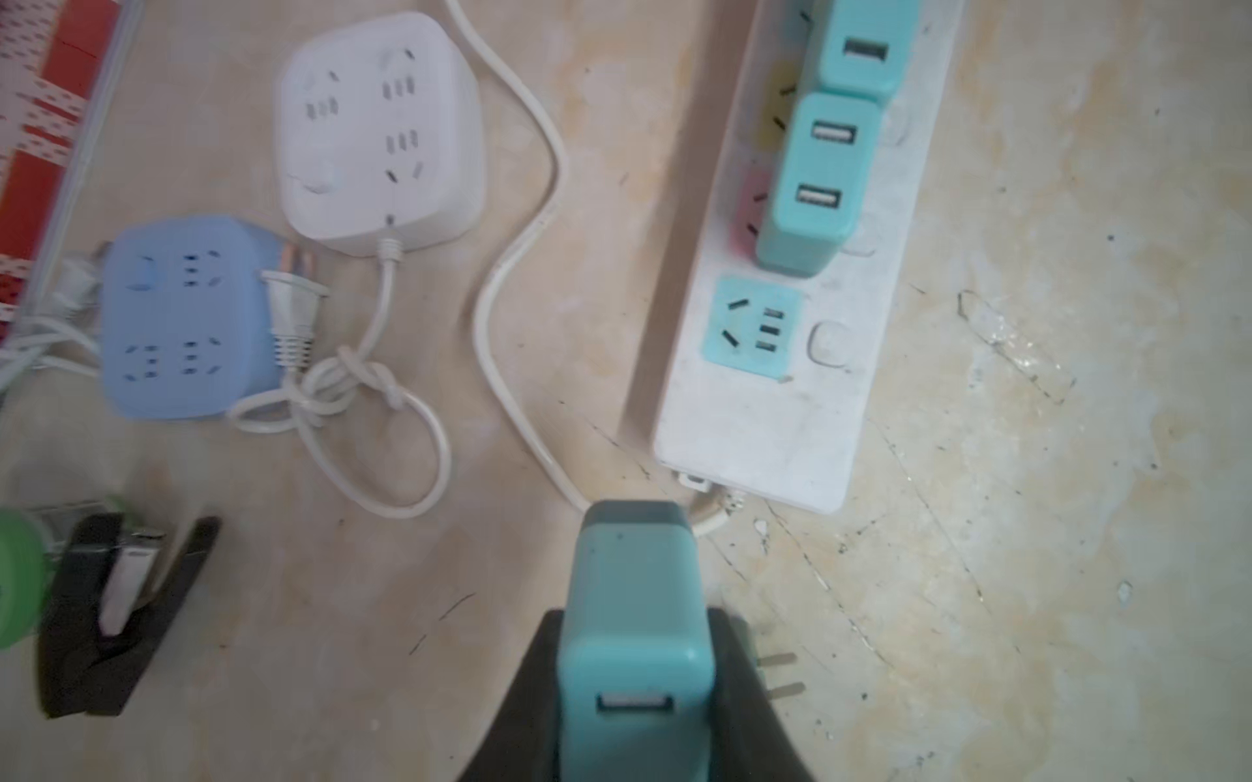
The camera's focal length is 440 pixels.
Which is closer to the camera if you compare the teal USB charger and the empty socket?
The teal USB charger is nearer.

If I drew a straight line from the empty socket at pixel (752, 326) to the teal USB charger at pixel (630, 575), how long would it be?
Straight line: 4.8 in.

Let me know whether the empty socket exceeds 2 in in width. Return a boolean.
false

